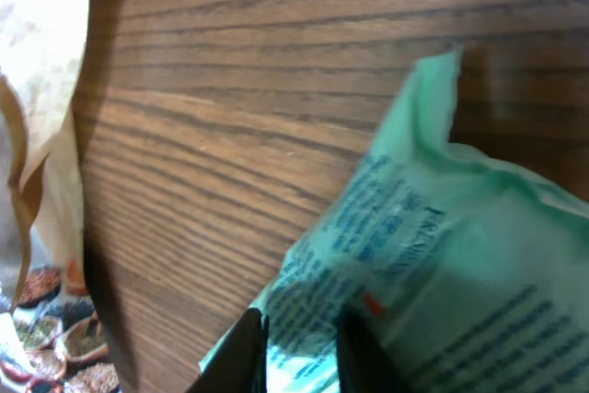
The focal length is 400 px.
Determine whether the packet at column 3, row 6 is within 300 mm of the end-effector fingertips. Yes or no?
Yes
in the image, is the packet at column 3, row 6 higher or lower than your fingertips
Higher
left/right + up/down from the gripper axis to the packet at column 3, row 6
Left 91 mm, up 70 mm
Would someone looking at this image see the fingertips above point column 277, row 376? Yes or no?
Yes
